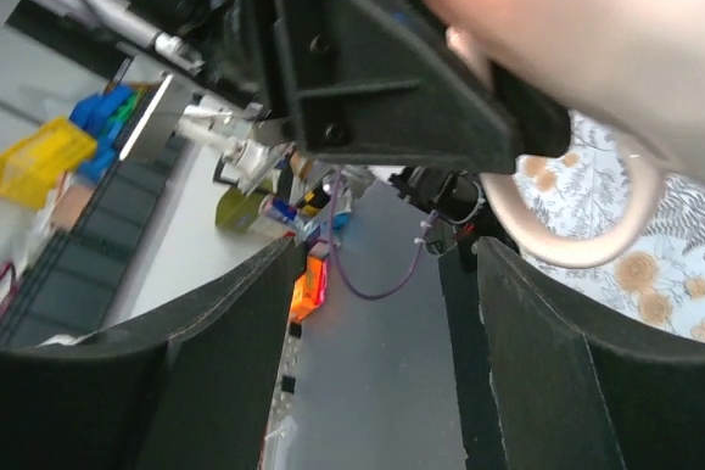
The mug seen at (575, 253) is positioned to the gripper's right.
